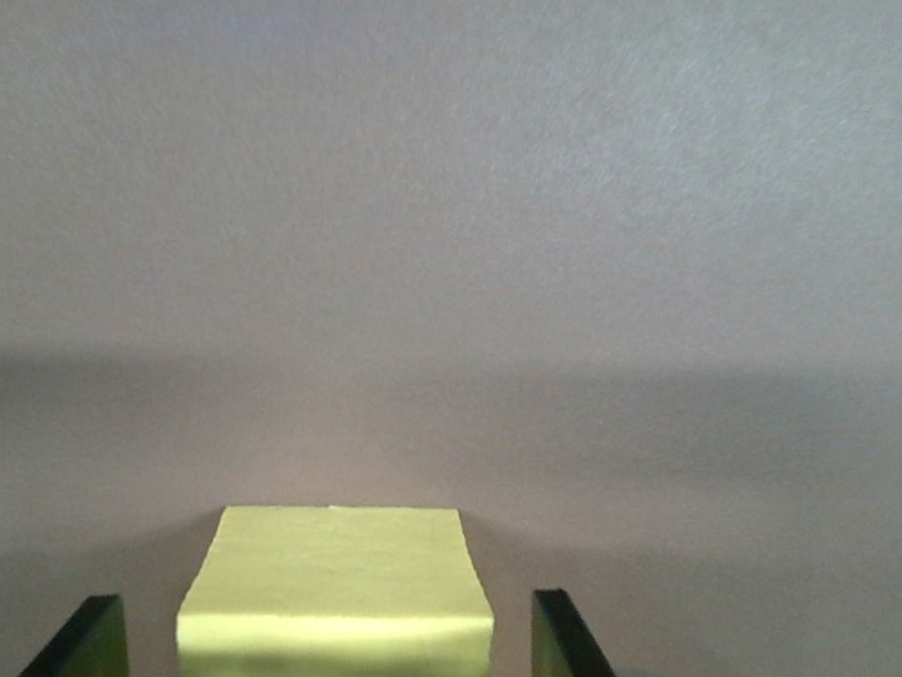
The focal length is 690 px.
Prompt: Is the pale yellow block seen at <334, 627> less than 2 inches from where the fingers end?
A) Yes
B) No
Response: A) Yes

